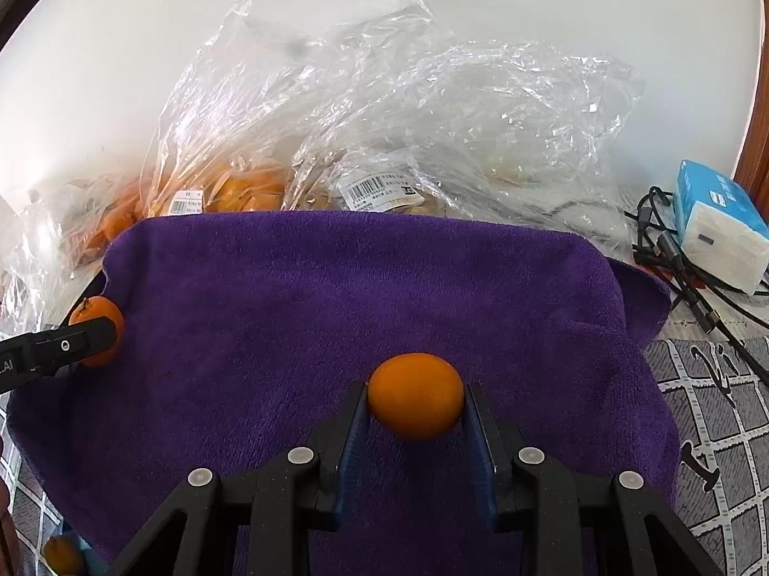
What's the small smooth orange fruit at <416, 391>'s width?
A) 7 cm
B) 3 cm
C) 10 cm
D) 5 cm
B) 3 cm
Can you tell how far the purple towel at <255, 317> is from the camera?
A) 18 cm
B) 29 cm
A) 18 cm
